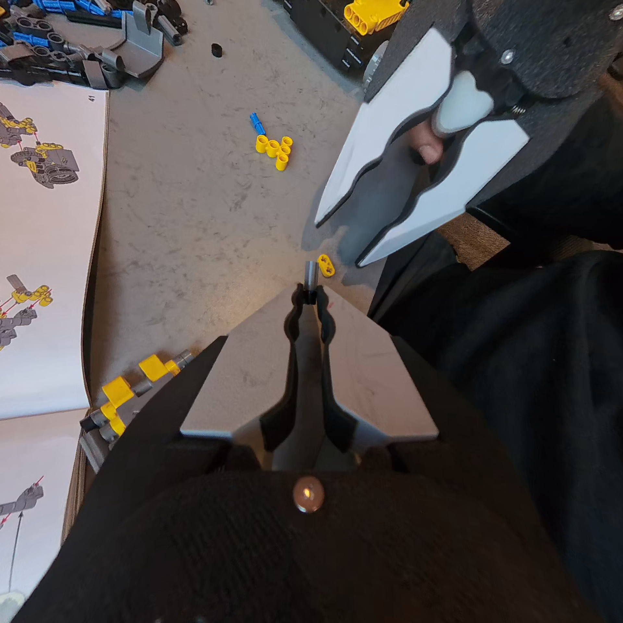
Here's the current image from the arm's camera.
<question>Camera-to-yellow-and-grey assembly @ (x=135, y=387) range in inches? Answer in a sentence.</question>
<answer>The yellow-and-grey assembly @ (x=135, y=387) sits about 4.6 in away.</answer>
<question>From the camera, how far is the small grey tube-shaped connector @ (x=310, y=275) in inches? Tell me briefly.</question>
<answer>Estimated at 5.7 in.</answer>
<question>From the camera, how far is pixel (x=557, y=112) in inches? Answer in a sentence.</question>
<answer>I'd estimate 4.9 in.</answer>
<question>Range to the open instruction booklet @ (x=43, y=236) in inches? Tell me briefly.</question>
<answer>Somewhere near 4.8 in.</answer>
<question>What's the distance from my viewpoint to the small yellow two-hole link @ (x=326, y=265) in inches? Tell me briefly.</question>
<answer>6.8 in or so.</answer>
